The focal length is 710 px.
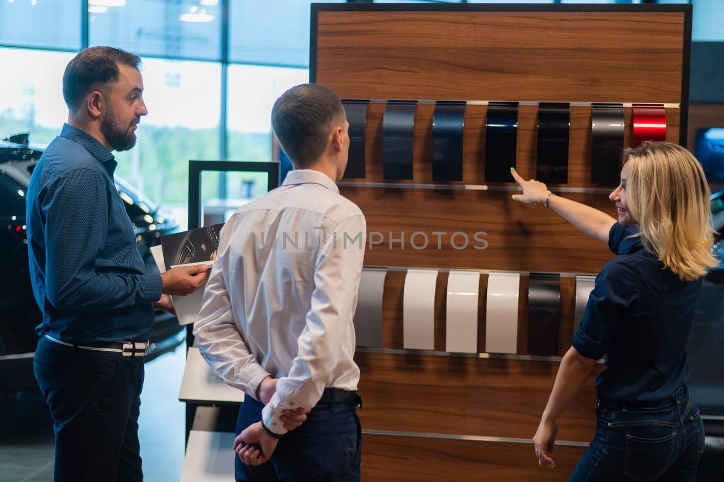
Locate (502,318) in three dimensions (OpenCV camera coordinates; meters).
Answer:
(0.46, 0.25, 2.33)

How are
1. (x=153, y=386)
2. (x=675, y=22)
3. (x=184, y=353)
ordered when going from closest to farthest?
1. (x=675, y=22)
2. (x=153, y=386)
3. (x=184, y=353)

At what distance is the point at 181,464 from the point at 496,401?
1855 mm

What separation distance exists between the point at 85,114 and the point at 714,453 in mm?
3512

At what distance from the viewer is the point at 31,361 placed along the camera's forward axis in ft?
11.9

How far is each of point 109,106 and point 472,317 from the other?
50.6 inches

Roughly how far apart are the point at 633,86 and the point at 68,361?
1.90 metres

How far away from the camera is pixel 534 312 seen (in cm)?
231

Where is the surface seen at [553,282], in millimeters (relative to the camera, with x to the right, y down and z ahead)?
(634, 138, 2349)

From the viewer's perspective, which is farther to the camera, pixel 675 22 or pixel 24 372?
pixel 24 372

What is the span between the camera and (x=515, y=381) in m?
2.43

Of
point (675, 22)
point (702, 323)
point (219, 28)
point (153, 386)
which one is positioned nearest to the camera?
point (675, 22)

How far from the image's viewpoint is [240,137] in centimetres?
854

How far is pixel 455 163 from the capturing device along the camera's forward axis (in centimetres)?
236

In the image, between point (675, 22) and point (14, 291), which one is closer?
point (675, 22)

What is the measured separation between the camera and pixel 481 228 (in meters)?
2.42

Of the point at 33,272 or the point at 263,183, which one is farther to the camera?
the point at 263,183

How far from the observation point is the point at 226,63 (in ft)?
27.5

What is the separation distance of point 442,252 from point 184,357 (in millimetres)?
4004

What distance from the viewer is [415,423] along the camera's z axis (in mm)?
2494

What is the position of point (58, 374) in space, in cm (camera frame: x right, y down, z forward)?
(-78, 34, 184)

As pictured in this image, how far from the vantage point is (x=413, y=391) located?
2486 mm

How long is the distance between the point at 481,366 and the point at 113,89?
1460 mm
